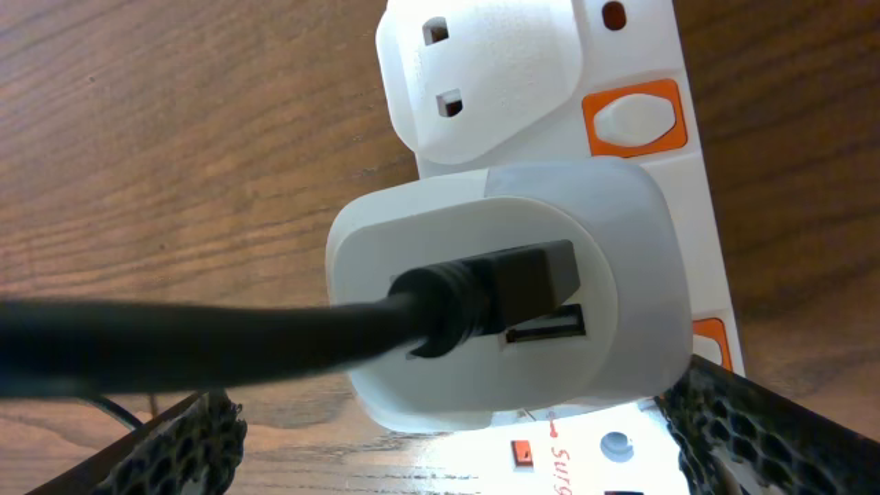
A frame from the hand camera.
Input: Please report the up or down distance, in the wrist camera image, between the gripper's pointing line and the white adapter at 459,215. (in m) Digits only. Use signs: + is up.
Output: 0.043
